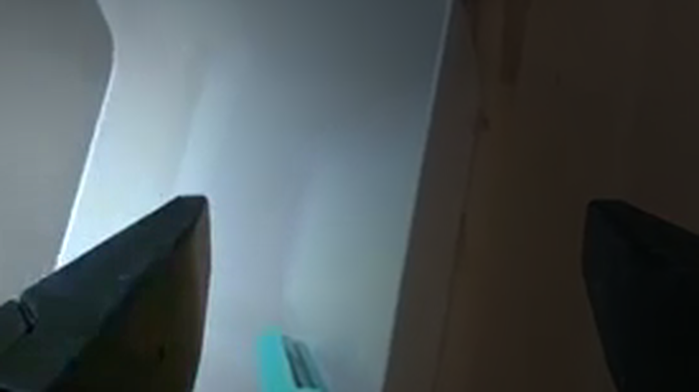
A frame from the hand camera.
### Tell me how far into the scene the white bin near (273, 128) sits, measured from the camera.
Around 342 mm

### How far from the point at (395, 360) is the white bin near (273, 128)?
Around 140 mm

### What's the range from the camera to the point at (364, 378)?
Around 305 mm

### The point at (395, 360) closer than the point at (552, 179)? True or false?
True

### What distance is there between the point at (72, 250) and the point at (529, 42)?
Around 188 mm

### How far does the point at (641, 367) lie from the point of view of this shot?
Around 95 mm

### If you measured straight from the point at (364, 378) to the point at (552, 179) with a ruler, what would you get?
Around 99 mm

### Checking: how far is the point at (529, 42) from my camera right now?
Around 315 mm

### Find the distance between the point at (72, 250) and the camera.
Around 299 mm

